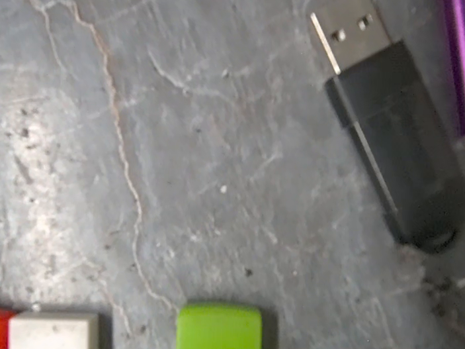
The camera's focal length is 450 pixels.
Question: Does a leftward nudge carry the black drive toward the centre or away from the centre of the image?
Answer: Toward the centre

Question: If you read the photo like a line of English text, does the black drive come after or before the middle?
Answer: After

